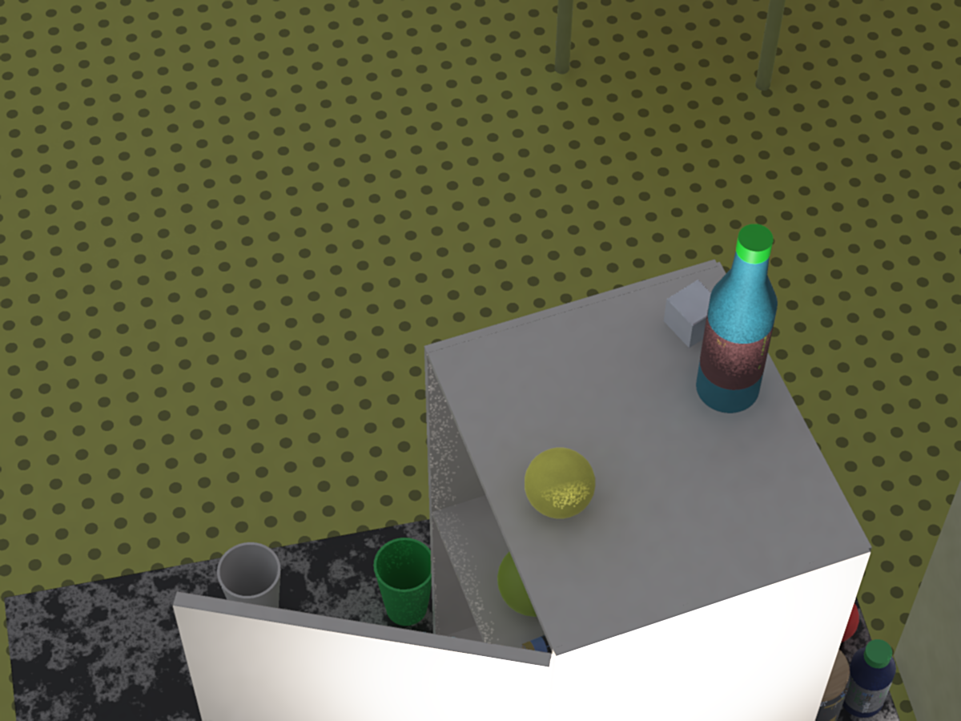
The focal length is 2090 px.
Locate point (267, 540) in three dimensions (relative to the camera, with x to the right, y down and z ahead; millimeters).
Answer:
(-345, 292, 3400)

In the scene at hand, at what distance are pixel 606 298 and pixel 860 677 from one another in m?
0.631

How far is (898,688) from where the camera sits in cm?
325.9

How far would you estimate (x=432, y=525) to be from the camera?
7.443 ft

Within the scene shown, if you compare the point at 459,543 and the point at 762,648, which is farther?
the point at 459,543

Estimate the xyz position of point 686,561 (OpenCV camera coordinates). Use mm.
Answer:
(184, 179, 1868)

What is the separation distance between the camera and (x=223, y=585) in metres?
2.421

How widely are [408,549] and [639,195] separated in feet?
4.840

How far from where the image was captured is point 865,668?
2373mm

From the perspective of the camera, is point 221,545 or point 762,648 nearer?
point 762,648

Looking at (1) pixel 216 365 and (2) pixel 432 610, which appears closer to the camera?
(2) pixel 432 610

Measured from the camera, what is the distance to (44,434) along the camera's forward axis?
351.0cm

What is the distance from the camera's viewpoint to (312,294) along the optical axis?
3.674 m

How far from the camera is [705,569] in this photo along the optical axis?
1.863m

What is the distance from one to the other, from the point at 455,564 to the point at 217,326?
151.5cm

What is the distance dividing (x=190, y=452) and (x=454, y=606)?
3.770 ft

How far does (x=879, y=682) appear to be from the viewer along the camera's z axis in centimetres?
237.7
